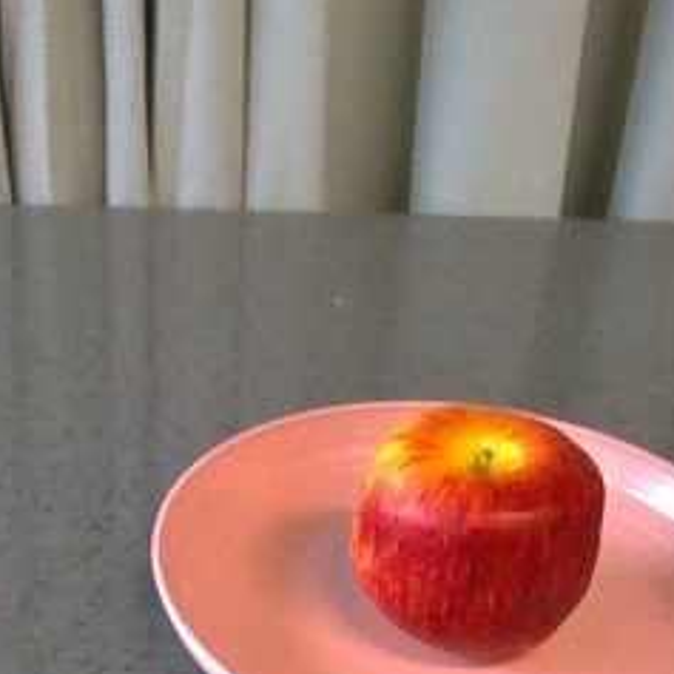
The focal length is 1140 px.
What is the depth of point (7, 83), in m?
0.697
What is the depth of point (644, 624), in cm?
34.8
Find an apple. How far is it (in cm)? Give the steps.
Location: (482, 501)
Edge pixels: (361, 491), (593, 568)
Span in the image = √((593 − 361)² + (568 − 491)²) = 244 px
Real span ≈ 6.7 cm
Distance = focal length × real span / span in the image = 1140 × 6.7 / 244 = 31.3 cm
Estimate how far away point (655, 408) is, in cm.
49.4
